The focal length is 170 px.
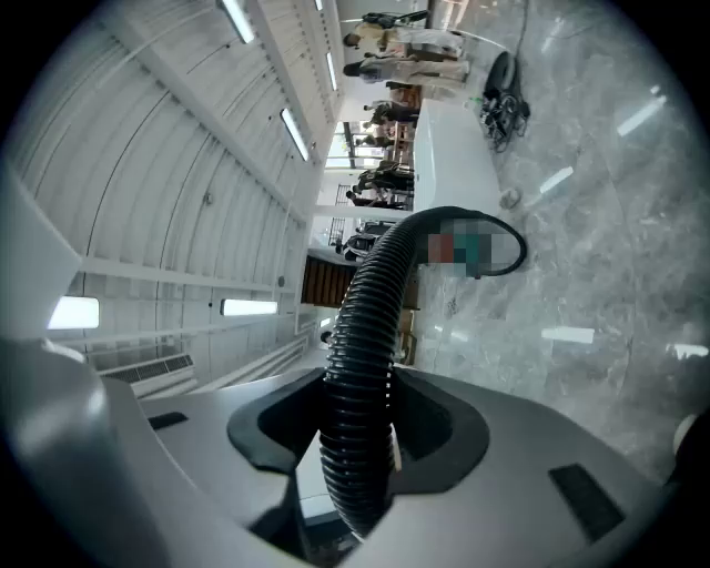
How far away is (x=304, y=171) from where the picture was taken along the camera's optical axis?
11.523 feet

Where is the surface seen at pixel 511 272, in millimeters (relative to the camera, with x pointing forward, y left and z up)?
(897, -1036, 98)

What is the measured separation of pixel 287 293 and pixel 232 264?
1727 mm

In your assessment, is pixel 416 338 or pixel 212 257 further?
pixel 416 338

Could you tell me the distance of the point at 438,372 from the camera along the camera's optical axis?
185.0 centimetres

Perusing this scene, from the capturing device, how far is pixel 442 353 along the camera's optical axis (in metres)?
1.87

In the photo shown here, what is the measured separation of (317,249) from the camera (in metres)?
4.05

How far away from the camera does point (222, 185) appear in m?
1.58

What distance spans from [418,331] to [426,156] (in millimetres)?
2713

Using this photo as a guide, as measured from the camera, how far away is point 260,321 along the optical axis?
2.70 meters

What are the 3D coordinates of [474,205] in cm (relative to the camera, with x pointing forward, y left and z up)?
(104.8, -87.5, 61.3)

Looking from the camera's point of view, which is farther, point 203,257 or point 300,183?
point 300,183

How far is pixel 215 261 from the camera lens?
173.1 cm

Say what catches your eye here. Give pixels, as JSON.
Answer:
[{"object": "hose", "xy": [371, 312]}]

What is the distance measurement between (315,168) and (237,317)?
4266mm

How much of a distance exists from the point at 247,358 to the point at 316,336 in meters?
2.72

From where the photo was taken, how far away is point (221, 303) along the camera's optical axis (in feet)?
5.21

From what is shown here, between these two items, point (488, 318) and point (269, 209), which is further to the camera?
point (269, 209)
